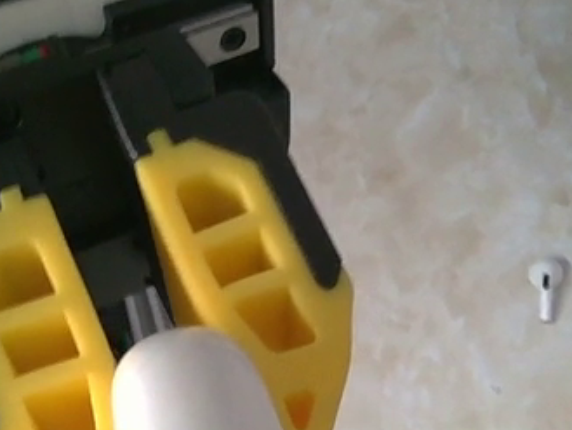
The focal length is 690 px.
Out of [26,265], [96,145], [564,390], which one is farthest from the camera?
[564,390]

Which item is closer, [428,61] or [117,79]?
[117,79]

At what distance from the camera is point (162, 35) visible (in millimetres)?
135

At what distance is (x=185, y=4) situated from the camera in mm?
144

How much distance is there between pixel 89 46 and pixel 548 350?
0.288 metres

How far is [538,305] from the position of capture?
0.361 metres

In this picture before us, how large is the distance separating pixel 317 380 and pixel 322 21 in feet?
1.702

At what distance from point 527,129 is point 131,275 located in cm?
32.5

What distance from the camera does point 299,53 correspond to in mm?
587

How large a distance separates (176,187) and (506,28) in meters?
0.402

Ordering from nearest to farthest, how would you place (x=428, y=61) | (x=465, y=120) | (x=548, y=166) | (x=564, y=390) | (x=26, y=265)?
(x=26, y=265), (x=564, y=390), (x=548, y=166), (x=465, y=120), (x=428, y=61)

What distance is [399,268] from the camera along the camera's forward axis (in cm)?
42.2

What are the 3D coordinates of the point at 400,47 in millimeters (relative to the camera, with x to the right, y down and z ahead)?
(82, -120, 518)

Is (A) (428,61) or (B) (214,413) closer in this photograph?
(B) (214,413)

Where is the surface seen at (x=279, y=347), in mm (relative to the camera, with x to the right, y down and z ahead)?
(-1, 23, 116)

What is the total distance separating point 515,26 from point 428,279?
0.588ft

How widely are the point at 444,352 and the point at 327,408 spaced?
28.6cm

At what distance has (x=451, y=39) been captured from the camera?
1.613 feet

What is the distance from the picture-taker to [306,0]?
24.32 inches

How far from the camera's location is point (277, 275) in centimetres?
11.3

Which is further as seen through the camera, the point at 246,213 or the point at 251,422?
the point at 246,213

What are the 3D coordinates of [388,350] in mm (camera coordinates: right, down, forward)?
(59, 79, 397)

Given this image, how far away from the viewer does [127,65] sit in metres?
0.130
